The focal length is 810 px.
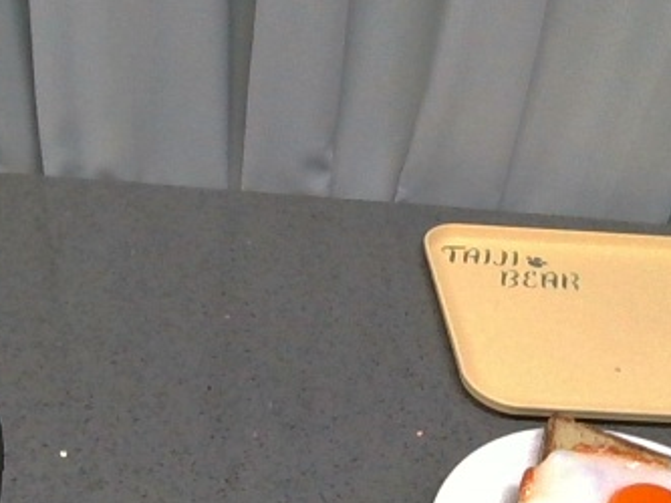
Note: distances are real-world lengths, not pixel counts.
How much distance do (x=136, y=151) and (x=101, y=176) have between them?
43 mm

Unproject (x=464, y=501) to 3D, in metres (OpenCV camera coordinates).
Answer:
(0.066, 0.129, 0.415)

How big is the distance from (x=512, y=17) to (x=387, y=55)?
0.102 m

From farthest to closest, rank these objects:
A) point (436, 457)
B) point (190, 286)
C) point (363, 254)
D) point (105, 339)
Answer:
point (363, 254)
point (190, 286)
point (105, 339)
point (436, 457)

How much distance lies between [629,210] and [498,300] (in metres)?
0.214

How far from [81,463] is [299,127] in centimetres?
37.2

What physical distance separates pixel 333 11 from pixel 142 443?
37.9 cm

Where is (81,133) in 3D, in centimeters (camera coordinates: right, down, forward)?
(-23.0, -10.7, 71.6)

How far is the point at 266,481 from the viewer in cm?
44.4

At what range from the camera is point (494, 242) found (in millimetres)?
708

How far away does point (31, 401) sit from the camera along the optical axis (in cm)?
47.7

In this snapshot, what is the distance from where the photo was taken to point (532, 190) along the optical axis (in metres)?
0.755

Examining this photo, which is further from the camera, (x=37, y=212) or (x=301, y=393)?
(x=37, y=212)

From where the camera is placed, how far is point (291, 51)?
2.197ft

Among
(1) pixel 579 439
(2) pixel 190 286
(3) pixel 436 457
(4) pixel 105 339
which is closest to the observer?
(1) pixel 579 439

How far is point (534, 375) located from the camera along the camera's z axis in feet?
1.824

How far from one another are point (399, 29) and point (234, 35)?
138mm

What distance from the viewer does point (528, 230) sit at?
0.720 metres

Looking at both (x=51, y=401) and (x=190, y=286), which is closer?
(x=51, y=401)

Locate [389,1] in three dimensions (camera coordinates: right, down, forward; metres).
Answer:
(0.042, -0.201, 0.658)

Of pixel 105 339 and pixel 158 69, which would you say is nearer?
pixel 105 339

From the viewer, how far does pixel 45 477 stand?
426 millimetres

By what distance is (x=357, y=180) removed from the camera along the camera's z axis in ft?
2.445
